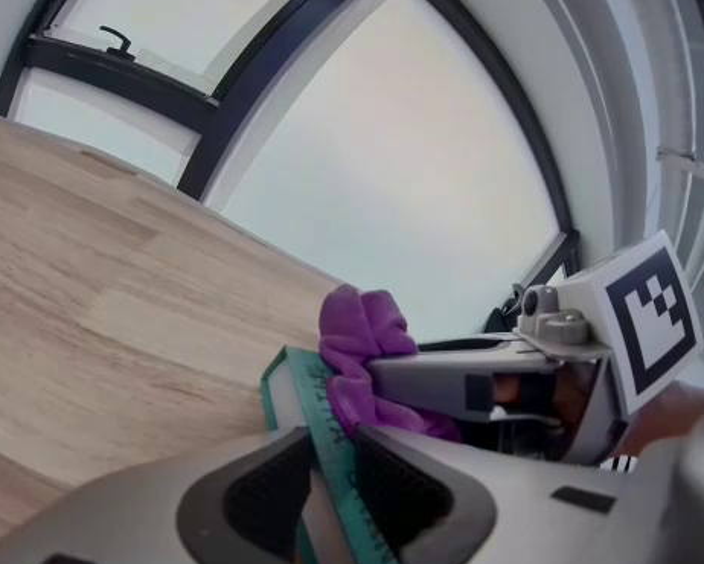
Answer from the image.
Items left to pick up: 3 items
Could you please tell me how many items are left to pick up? 3 items
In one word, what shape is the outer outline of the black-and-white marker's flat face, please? Square
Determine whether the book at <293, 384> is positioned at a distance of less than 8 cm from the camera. nope
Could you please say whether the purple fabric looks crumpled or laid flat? Crumpled
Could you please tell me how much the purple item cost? Can't tell from the photo
